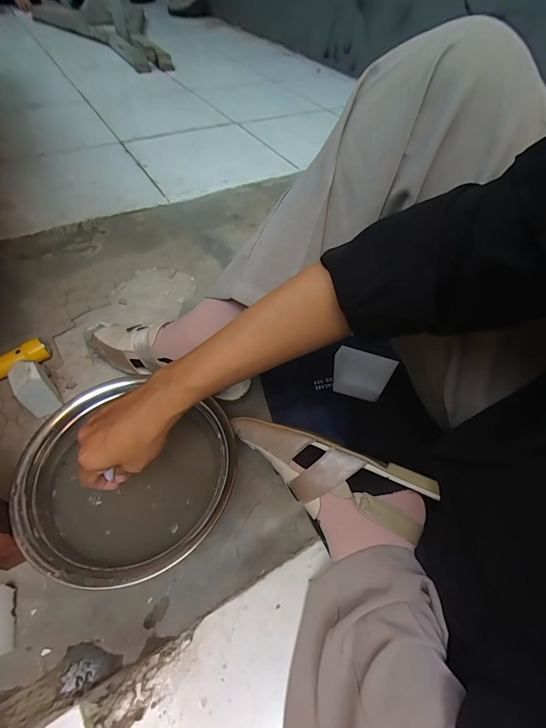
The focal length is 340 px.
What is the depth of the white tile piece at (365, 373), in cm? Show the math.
Opposite edges: (334, 356), (393, 372)
Physical size ≈ 8.9 cm
Apparent size = √((393 − 334)² + (372 − 356)²) = 61 px
Distance from the camera = focal length × physical size / apparent size = 340 × 8.9 / 61 = 49.6 cm
